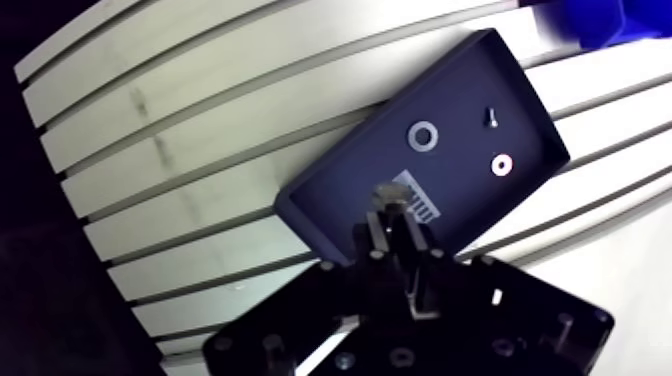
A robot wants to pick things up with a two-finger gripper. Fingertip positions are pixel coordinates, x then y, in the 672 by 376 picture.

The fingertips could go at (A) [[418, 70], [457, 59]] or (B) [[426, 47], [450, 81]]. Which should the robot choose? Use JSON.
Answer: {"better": "B", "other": "too_narrow"}

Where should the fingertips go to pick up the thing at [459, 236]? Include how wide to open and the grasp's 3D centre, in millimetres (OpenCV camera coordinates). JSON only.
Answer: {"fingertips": [[367, 97], [391, 125]], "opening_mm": 27, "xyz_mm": [42, -59, 274]}

